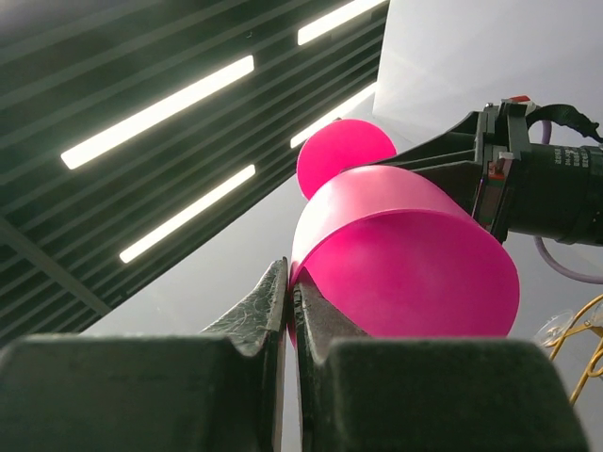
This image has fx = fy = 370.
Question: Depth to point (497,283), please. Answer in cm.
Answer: Maybe 13cm.

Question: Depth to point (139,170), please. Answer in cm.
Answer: Maybe 220cm.

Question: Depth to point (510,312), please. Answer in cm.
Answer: Maybe 13cm.

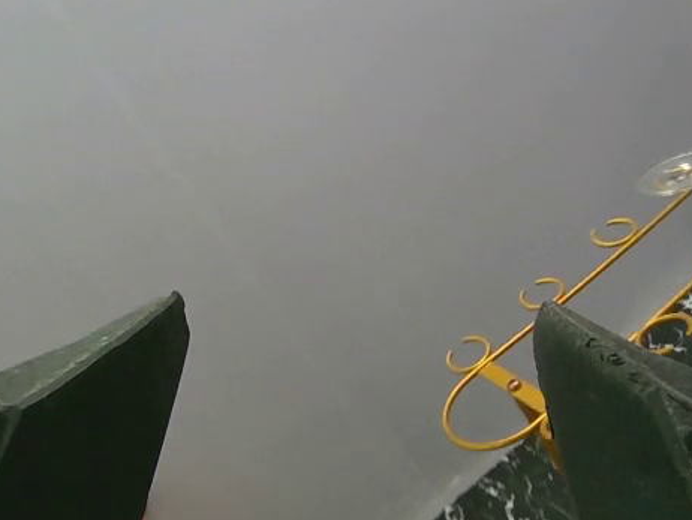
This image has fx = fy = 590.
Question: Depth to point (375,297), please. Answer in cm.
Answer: Maybe 79cm.

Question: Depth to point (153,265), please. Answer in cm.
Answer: Maybe 71cm.

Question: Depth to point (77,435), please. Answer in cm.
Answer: Maybe 10cm.

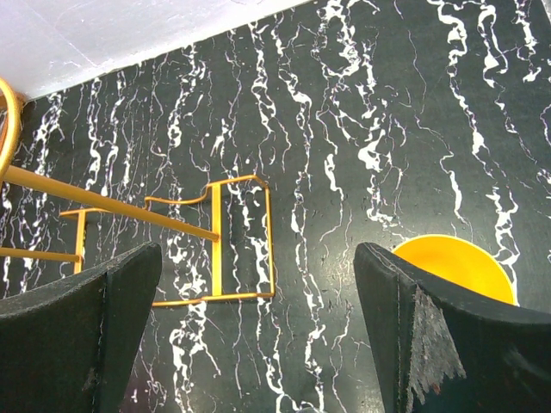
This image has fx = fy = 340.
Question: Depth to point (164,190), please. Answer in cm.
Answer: Maybe 53cm.

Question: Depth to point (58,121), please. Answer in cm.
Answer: Maybe 67cm.

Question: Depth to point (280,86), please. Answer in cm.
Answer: Maybe 51cm.

